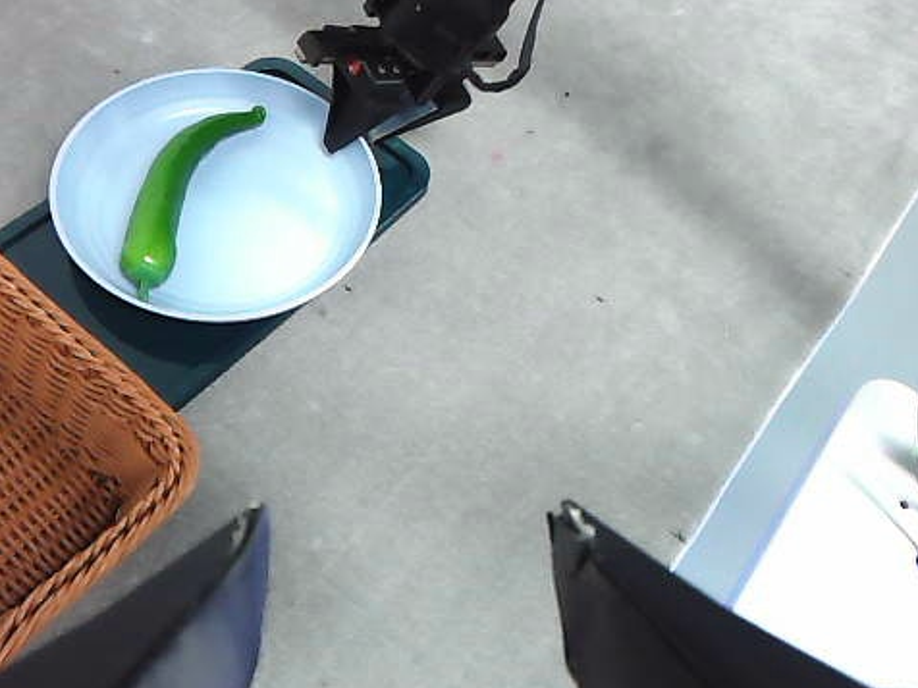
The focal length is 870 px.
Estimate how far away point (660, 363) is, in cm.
55.8
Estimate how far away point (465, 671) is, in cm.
45.0
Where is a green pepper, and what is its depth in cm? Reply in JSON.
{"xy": [149, 253], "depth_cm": 51.8}
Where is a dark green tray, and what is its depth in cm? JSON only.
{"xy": [178, 355], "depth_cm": 51.7}
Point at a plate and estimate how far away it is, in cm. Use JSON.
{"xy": [280, 211], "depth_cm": 57.8}
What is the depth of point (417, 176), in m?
0.61
